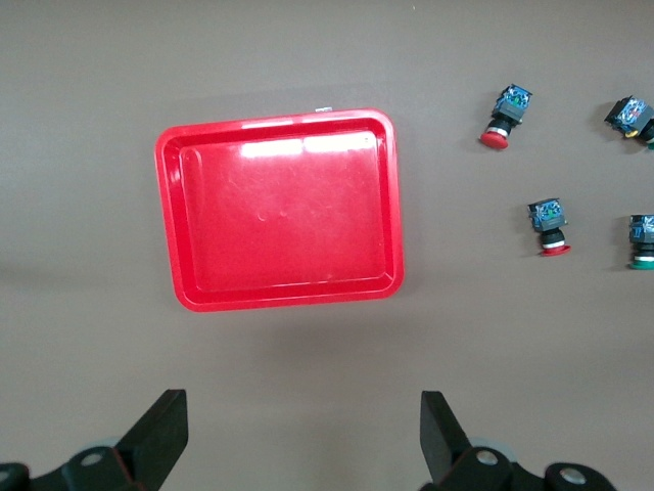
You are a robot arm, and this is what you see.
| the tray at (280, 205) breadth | 12.9 inches. |
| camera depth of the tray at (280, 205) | 22.7 inches. |
